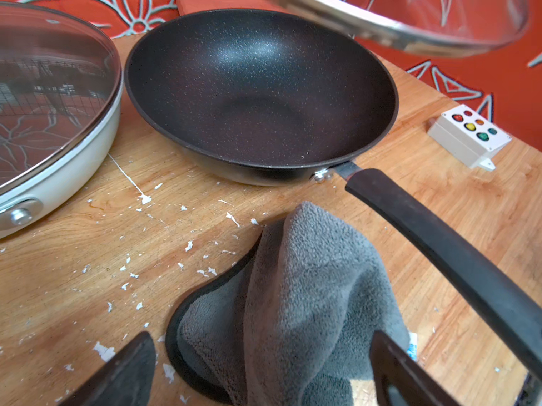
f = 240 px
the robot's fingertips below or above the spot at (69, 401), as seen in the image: above
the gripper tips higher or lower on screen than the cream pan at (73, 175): lower
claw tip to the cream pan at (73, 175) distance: 8.1 inches
